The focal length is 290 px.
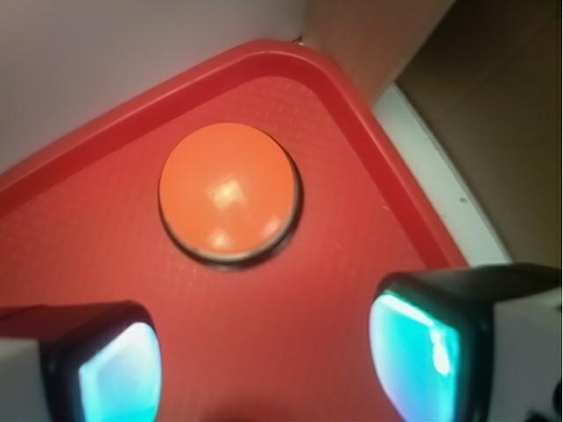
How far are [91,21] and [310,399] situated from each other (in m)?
0.235

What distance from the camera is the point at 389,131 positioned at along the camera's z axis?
0.663ft

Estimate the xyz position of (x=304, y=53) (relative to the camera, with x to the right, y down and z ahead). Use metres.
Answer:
(0.025, -0.109, 0.191)

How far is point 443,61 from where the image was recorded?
169 mm

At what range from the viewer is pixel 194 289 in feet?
0.581

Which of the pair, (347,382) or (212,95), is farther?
(212,95)

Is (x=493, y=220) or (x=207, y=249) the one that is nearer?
(x=207, y=249)

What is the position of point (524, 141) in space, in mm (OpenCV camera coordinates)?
(141, -40, 146)

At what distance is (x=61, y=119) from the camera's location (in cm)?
16.7

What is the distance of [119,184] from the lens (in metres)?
0.187

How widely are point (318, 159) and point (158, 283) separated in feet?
0.425

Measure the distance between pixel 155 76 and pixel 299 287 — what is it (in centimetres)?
16.0

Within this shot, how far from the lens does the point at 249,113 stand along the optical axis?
0.647 ft

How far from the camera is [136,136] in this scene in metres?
0.192

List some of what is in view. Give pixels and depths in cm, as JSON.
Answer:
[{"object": "button", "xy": [226, 191], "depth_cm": 15.1}]

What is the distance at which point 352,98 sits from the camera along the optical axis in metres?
0.185

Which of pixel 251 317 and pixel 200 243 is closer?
pixel 200 243

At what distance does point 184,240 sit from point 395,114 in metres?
0.169
